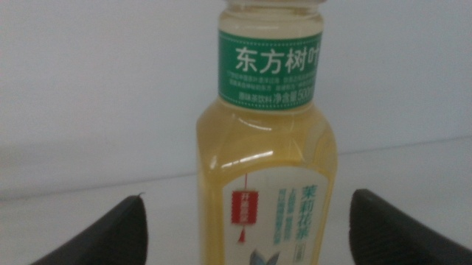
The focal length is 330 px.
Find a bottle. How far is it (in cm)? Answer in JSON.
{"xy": [254, 191], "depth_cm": 13.7}
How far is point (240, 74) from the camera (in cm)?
30.3
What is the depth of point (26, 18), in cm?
23.6
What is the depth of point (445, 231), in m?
0.28
